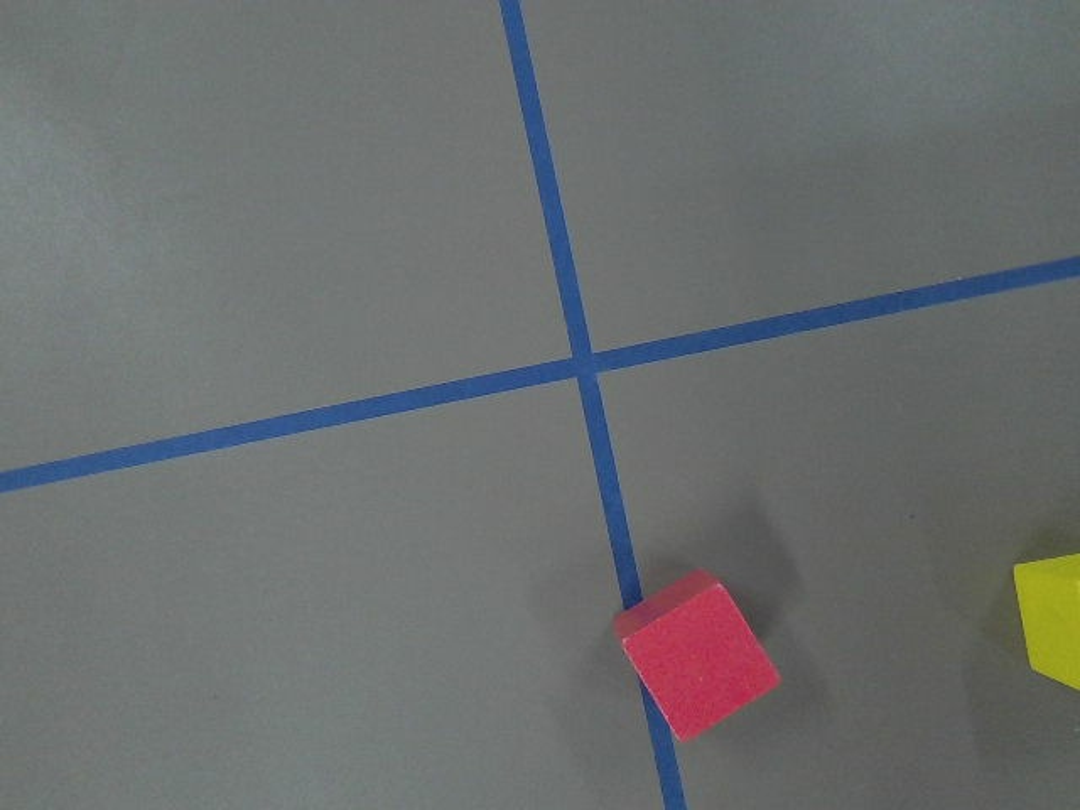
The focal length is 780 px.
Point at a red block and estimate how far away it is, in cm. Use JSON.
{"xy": [696, 653], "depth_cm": 34.0}
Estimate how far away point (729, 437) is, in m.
0.388
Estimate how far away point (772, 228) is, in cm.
39.3
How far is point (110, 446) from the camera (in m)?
0.390
